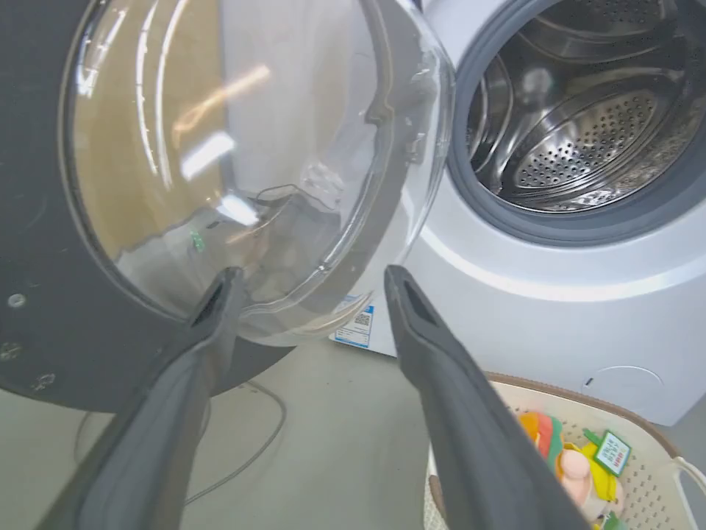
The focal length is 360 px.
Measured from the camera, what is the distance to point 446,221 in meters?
0.554

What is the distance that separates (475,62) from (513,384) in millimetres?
436

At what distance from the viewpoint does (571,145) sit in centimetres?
78.6

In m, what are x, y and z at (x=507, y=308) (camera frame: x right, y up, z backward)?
(0.240, -0.067, -0.586)

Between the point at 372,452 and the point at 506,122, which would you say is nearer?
the point at 372,452

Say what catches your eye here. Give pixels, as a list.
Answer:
- washing machine door [0, 220]

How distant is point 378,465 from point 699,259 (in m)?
0.534

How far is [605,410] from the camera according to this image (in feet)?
1.679

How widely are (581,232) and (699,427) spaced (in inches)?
19.08

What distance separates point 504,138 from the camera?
2.677 ft

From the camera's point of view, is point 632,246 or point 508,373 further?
point 508,373

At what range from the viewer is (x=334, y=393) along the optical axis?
2.242ft

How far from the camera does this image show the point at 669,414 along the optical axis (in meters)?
0.625

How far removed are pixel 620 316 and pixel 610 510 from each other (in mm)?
258

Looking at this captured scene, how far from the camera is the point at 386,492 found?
54.5 cm

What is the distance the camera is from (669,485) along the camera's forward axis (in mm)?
447

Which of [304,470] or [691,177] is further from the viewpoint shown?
[304,470]

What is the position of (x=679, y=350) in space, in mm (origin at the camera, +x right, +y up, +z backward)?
(480, -125, -554)
